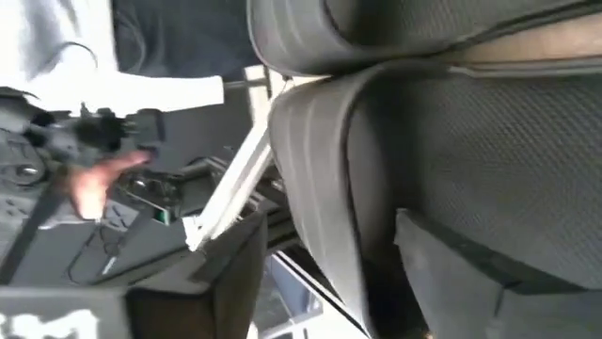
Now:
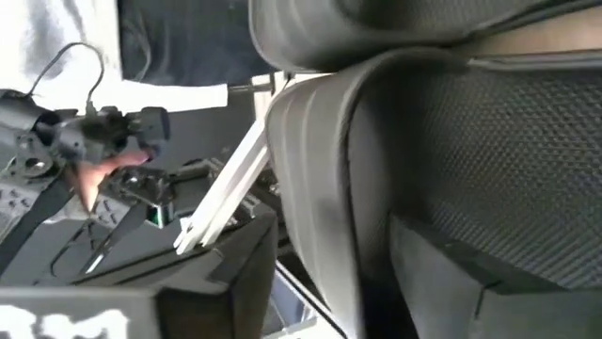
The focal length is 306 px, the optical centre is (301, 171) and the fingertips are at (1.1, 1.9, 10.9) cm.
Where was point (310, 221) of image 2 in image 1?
[317, 216]
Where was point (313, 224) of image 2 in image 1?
[319, 219]
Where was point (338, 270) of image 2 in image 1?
[342, 261]
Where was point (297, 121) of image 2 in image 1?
[300, 129]
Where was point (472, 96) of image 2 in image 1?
[458, 99]
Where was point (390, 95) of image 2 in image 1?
[384, 100]
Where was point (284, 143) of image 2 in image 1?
[289, 149]
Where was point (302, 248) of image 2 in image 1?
[309, 241]
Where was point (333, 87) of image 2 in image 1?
[330, 96]
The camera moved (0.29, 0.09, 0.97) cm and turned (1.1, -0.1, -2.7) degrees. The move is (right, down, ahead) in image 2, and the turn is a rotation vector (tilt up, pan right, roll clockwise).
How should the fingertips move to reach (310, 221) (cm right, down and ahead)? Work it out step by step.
Same point in image 1: (317, 216)
Lens distortion: small
Corrected for the turn = (317, 216) rotated by (-1.1, 0.1, 2.7) degrees = (315, 223)
Disparity in x = 315 - 310 = 5 px, too small to triangulate
Depth: about 10.8 cm
Right of the camera = (x - centre x) * depth / focal length = (310 - 301) * 10.8 / 306 = 0.3 cm
Down from the camera = (y - centre y) * depth / focal length = (221 - 171) * 10.8 / 306 = 1.8 cm
From the fingertips = (right, down, depth) - fingertips = (0.3, 1.8, 10.8) - (1.1, 1.9, 10.9) = (-0.8, -0.1, -0.1) cm
Would the fingertips close on that exact spot? yes
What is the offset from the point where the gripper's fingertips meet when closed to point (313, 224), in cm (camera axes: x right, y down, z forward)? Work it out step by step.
Same point in image 1: (319, 219)
Lens distortion: small
Corrected for the turn = (319, 219) rotated by (-1.1, 0.1, 2.7) degrees = (317, 226)
Disparity in x = 317 - 313 = 4 px, too small to triangulate
Depth: about 10.6 cm
Right of the camera = (x - centre x) * depth / focal length = (313 - 301) * 10.6 / 306 = 0.4 cm
Down from the camera = (y - centre y) * depth / focal length = (224 - 171) * 10.6 / 306 = 1.8 cm
From the fingertips = (right, down, depth) - fingertips = (0.4, 1.8, 10.6) - (1.1, 1.9, 10.9) = (-0.7, -0.1, -0.3) cm
Would the fingertips close on that exact spot? yes
